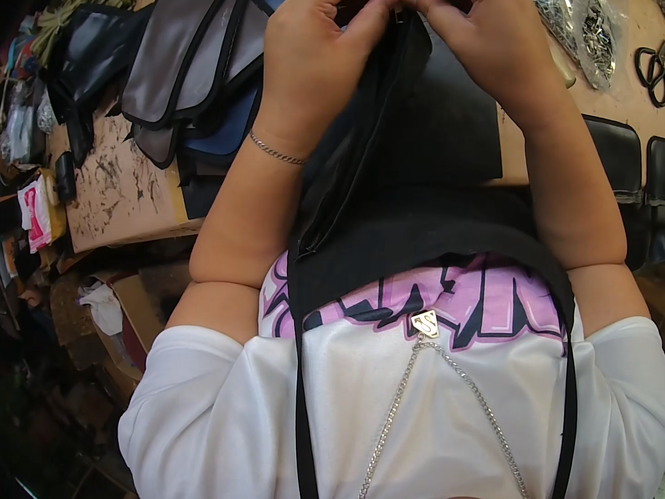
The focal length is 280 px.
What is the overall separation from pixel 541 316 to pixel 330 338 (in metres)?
0.14

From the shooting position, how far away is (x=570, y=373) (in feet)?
0.40

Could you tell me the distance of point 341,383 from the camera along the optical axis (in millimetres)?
148

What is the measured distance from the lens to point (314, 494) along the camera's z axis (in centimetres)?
11.0

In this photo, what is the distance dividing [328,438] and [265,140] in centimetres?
19.0

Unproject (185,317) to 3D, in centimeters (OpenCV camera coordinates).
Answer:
(-12.2, 5.4, 20.2)

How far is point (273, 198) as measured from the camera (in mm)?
215

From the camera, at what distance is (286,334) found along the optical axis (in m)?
0.18

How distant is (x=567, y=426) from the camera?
100 millimetres

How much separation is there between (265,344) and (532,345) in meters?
0.17

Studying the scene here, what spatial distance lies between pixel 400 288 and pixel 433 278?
0.88 inches

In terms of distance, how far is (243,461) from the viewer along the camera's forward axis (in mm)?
116

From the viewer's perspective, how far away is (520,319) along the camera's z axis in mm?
150

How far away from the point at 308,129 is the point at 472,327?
169mm

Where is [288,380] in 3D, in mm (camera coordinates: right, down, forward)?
(-30, 80, 159)

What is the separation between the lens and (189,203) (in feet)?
1.15

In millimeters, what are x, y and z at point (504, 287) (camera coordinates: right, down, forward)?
(113, 26, 160)

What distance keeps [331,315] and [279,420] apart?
0.246 feet
